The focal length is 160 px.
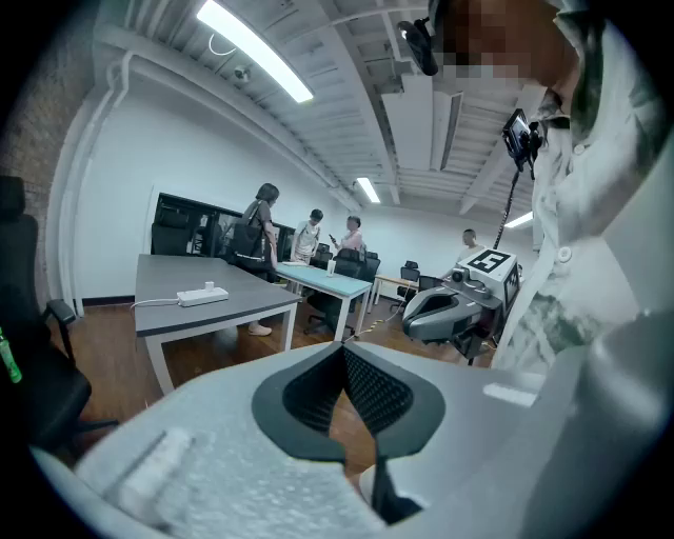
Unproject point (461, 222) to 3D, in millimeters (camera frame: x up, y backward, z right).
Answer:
(1087, -3170, 2967)

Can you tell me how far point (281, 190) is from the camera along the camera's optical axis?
2.649 meters

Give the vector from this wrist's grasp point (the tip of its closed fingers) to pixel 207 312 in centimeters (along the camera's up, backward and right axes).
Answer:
(-10.7, -35.9, -47.6)

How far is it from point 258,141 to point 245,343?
277.9 cm

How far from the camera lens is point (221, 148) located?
1515 millimetres

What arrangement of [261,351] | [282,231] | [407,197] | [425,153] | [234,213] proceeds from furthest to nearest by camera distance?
[407,197] → [282,231] → [234,213] → [425,153] → [261,351]

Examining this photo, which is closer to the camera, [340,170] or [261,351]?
[261,351]

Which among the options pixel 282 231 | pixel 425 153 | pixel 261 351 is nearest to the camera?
pixel 261 351

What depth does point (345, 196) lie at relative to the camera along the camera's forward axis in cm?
336.4

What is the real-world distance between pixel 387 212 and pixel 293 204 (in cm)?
235.3

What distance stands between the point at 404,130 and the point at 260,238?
1897 millimetres

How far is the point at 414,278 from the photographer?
11.064 feet

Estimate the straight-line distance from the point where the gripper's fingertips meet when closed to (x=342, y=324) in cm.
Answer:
123.4

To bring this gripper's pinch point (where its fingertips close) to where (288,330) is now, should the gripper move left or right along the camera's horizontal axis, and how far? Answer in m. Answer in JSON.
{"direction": "left", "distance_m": 0.307}

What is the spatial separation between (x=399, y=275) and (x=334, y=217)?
94.97 inches

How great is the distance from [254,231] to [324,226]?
3.012 meters

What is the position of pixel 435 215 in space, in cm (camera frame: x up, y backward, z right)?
(128.3, -341.1, 237.3)

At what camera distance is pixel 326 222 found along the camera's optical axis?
4.219 m

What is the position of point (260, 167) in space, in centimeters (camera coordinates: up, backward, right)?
(159.4, -213.9, -122.6)

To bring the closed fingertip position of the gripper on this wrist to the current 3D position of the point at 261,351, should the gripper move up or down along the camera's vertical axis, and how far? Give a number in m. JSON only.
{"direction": "down", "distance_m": 0.730}

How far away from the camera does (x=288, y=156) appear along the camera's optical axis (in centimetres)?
196.4

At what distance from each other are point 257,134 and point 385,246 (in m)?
3.459

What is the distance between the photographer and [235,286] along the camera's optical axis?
791 millimetres

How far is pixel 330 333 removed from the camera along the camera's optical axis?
1.792 meters

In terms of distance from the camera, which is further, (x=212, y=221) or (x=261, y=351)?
(x=212, y=221)

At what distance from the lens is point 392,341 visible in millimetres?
1907

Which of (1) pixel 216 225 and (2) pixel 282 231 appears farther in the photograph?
(2) pixel 282 231
